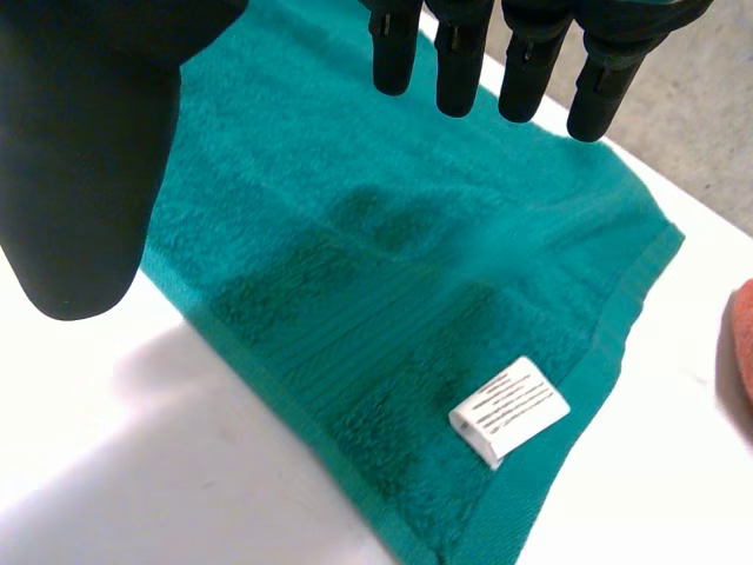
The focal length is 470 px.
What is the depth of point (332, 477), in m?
0.139
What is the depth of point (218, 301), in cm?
16.0
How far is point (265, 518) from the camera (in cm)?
12.5
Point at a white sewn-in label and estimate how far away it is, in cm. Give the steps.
Location: (508, 409)
Edges: (486, 384), (529, 438)
Span in the image = sqrt((529 - 486)^2 + (438 - 384)^2) = 69 px
Real span: about 2.3 cm
Depth = focal length * real span / span in the image = 470 * 2.3 / 69 = 15.7 cm
